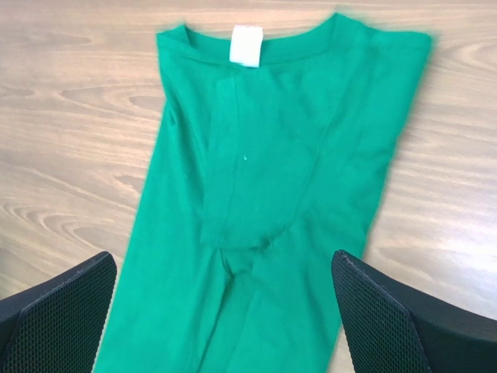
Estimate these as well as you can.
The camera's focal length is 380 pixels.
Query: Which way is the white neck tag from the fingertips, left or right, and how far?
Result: right 1.6 cm
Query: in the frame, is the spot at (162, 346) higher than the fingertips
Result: no
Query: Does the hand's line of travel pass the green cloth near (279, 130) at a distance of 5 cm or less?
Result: no
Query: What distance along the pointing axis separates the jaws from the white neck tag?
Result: approximately 30.5 cm
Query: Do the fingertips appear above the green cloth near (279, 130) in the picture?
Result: no
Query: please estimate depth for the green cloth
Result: approximately 36.0 cm
